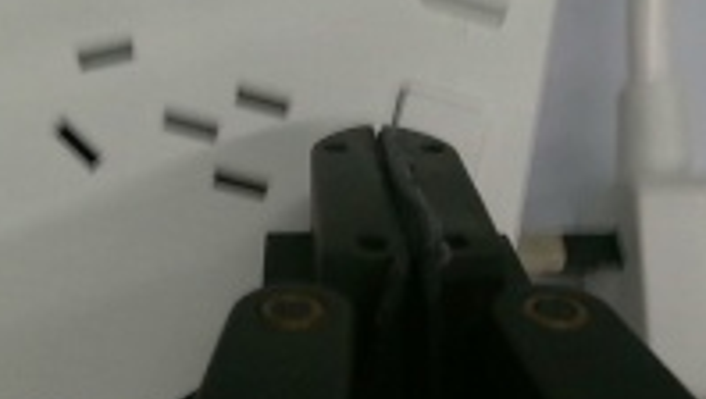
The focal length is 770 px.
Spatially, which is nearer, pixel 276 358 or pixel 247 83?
pixel 276 358

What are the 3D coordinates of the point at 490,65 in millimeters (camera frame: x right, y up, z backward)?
(21, 21, -121)

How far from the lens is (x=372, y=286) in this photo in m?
0.076

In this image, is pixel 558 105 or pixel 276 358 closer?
pixel 276 358

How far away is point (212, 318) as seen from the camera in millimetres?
105

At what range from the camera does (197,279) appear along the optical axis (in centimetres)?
10.6

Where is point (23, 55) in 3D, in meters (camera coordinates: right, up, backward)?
(-0.046, 0.020, -0.105)

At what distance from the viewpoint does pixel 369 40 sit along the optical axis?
0.384 ft

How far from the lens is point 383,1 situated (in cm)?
11.9

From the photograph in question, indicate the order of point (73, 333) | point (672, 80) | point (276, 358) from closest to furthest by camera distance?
point (276, 358) → point (73, 333) → point (672, 80)

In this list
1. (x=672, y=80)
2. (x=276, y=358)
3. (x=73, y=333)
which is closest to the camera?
(x=276, y=358)

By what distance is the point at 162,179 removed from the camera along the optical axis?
107 mm

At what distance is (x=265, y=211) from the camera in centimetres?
10.9

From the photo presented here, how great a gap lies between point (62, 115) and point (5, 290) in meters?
0.025

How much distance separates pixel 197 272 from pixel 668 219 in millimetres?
68

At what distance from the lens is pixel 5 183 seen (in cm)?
10.2

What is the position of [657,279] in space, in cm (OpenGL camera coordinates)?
(4.3, -1.1, -11.2)

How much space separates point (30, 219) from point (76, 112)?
1.6 cm

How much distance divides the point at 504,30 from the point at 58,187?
0.233ft

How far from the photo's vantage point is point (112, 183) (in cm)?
10.5

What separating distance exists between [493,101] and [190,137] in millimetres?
46

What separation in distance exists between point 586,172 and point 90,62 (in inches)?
3.47

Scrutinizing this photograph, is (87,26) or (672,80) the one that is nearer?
(87,26)
